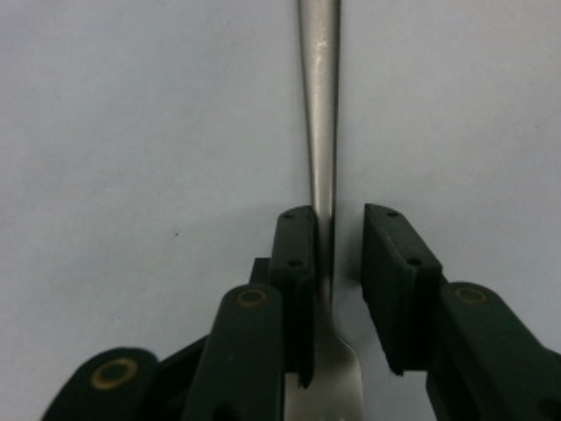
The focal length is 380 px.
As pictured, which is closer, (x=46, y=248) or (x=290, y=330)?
(x=290, y=330)

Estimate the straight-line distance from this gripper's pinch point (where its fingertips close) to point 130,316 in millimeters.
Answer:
65

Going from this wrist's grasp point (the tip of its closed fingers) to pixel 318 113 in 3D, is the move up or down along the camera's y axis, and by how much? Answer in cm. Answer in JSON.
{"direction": "up", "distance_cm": 3.5}

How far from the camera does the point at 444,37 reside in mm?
106

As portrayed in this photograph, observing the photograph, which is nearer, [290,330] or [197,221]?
[290,330]

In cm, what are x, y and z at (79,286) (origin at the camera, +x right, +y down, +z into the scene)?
(-5.7, 2.2, 11.3)

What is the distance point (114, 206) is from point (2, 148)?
3.5 cm

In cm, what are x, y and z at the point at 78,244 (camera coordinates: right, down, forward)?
(-5.7, 1.0, 11.2)

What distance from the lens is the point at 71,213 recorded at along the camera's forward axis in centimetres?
11.2

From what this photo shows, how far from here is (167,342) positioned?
113 mm

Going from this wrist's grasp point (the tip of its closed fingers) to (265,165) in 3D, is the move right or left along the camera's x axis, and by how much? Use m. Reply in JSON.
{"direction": "left", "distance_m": 0.022}

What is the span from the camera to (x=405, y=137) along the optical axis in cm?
10.8

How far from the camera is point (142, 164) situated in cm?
11.0

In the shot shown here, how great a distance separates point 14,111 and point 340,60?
0.302 feet

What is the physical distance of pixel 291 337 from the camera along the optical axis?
0.07 meters

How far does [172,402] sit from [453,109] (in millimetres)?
101

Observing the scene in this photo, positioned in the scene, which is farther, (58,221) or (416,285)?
(58,221)

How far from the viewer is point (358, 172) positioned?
109mm

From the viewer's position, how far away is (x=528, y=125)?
0.350 ft

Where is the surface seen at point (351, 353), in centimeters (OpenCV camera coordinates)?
(1.8, 3.7, 9.6)

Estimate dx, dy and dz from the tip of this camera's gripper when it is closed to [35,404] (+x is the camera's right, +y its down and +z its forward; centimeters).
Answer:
(-8.8, 4.9, 0.2)

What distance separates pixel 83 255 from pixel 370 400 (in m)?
0.09

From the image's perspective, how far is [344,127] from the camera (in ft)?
0.35

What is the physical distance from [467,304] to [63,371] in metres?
0.11

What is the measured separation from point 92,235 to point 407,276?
88 millimetres
